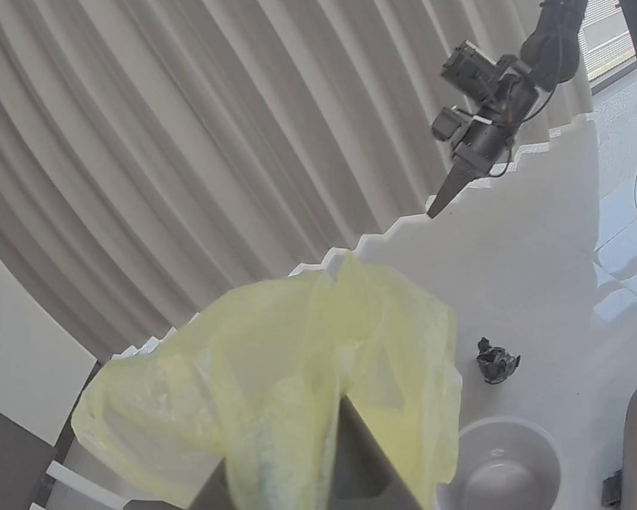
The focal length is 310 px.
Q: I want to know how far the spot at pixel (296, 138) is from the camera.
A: 124.3 centimetres
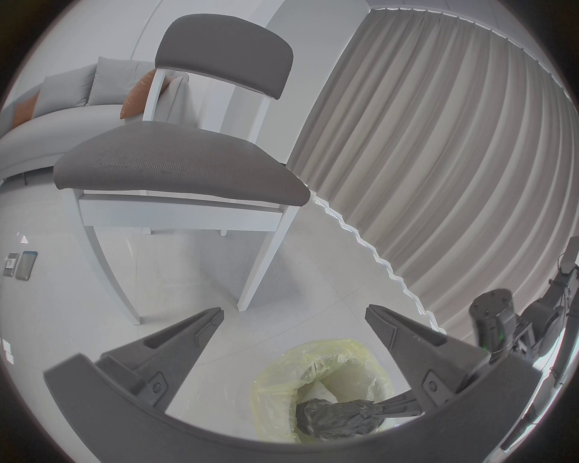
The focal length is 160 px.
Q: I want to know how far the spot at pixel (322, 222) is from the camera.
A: 133.5 centimetres
